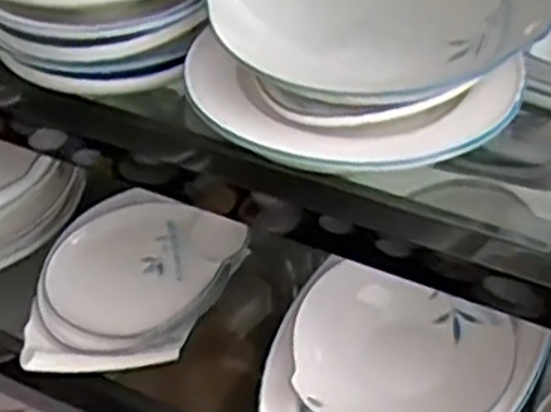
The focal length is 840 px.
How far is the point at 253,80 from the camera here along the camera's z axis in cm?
69.1

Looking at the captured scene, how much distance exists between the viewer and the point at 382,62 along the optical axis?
0.848 metres

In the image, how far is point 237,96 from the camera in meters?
0.696

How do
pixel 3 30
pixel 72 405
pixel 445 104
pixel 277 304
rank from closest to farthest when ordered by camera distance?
pixel 445 104 → pixel 3 30 → pixel 72 405 → pixel 277 304

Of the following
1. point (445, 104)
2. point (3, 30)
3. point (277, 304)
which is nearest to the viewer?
point (445, 104)

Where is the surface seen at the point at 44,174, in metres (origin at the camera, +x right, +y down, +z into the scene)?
(-0.299, -0.042, 1.120)

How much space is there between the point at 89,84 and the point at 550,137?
465 millimetres

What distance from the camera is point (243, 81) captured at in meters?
0.698

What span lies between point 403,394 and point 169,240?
379mm

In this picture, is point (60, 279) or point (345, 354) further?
point (60, 279)

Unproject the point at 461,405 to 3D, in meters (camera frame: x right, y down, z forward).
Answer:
(0.179, 0.191, 0.815)

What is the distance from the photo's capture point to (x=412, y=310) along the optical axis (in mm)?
934

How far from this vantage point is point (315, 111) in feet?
2.233

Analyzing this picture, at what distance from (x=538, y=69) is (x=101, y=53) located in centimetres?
40.4

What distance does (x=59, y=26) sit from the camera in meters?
0.779

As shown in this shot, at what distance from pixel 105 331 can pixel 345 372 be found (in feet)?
1.122

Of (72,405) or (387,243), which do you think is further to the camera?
(72,405)

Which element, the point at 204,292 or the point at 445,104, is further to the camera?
the point at 204,292

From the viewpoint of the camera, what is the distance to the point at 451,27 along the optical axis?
0.819 metres

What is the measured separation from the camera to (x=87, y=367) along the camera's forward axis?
1.006 meters

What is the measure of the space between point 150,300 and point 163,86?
14.42 inches

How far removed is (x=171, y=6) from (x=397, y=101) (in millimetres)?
224

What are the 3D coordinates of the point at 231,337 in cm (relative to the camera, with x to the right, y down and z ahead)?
(-7.6, 23.0, 150.6)
